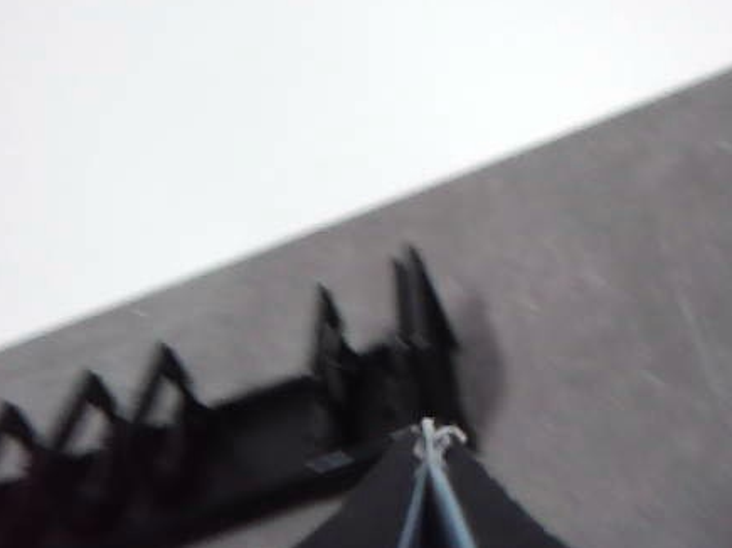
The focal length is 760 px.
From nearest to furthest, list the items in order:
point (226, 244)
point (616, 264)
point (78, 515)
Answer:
point (78, 515), point (616, 264), point (226, 244)

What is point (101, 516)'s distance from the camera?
18.67 inches

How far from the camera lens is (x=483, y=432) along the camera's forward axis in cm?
42.2

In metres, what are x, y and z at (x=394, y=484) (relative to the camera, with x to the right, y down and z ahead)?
(0.004, 0.029, 0.105)

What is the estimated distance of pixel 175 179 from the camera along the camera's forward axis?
773mm

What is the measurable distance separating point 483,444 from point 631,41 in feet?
1.555

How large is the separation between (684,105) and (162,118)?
49.7 centimetres

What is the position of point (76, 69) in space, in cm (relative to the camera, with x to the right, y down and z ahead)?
(-26.0, -18.5, 72.6)

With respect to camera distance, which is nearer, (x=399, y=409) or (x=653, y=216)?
(x=399, y=409)

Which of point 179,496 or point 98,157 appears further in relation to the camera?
point 98,157

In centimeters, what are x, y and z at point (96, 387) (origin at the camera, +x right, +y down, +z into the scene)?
(-17.6, 7.5, 51.6)

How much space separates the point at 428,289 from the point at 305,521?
0.518ft

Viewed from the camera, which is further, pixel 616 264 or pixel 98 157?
pixel 98 157

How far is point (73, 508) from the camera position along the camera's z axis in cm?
46.7

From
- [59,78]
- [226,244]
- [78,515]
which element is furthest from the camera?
[226,244]

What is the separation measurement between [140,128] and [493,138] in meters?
0.340

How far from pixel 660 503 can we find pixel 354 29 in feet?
1.712

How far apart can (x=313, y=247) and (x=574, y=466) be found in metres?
0.445

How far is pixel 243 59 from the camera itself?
72.1 centimetres

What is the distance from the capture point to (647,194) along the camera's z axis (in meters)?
0.586

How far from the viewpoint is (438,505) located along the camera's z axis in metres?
0.107

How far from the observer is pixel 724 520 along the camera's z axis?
309mm

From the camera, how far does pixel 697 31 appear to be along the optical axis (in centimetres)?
70.7
